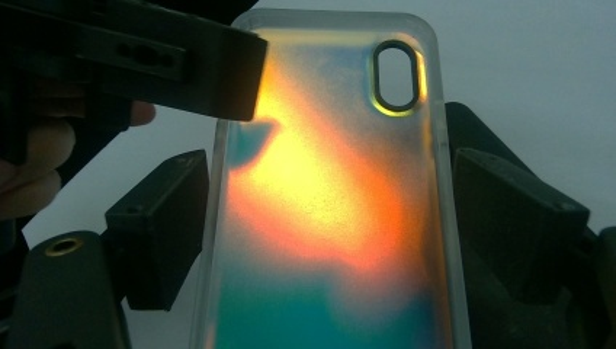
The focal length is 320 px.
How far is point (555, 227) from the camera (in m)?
0.066
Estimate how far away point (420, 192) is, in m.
0.081
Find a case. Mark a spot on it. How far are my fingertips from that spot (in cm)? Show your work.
Where the fingertips would meet: at (332, 198), depth ≈ 11.2 cm
Case: at (331, 265), depth ≈ 7.8 cm
Forward = object depth - fingertip depth = 7.8 - 11.2 = -3.4 cm
Right of the fingertips ≈ -0.3 cm
Down from the fingertips ≈ 1.4 cm
Straight-line distance = √(forward² + right² + down²) = √((-3.4)² + (-0.3)² + 1.4²) = 3.7 cm
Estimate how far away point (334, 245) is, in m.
0.079
